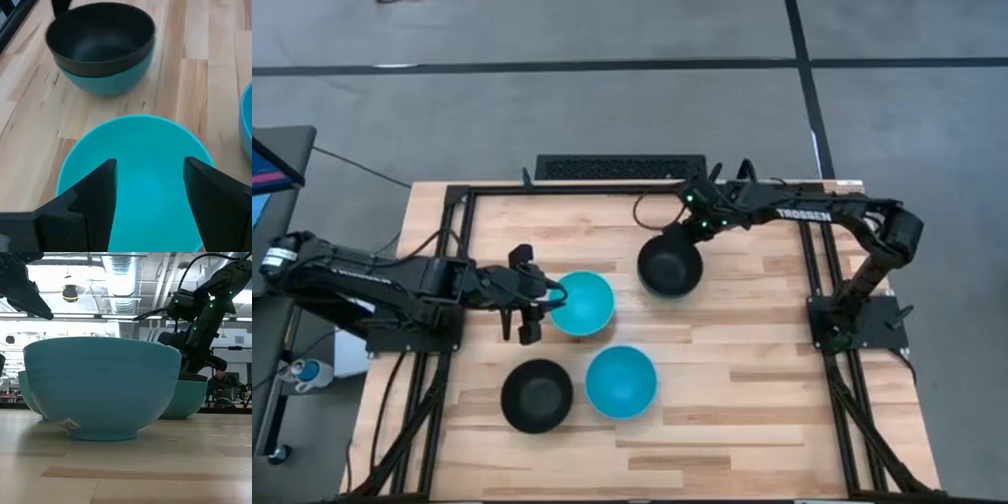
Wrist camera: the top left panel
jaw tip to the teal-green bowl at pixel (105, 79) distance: 21 centimetres
